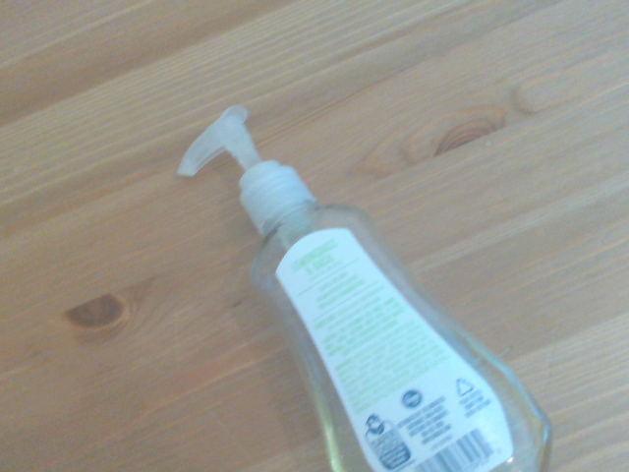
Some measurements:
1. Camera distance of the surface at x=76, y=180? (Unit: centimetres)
The camera is 28.3 centimetres from the surface at x=76, y=180.
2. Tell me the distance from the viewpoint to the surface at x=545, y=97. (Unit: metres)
The surface at x=545, y=97 sits about 0.266 metres away.
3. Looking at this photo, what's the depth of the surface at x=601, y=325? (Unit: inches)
Somewhere near 9.3 inches.
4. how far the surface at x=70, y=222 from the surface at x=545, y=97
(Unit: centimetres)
Approximately 22.3 centimetres.
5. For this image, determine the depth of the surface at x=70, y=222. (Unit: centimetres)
27.8 centimetres from the camera.
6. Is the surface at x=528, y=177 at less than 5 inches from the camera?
no
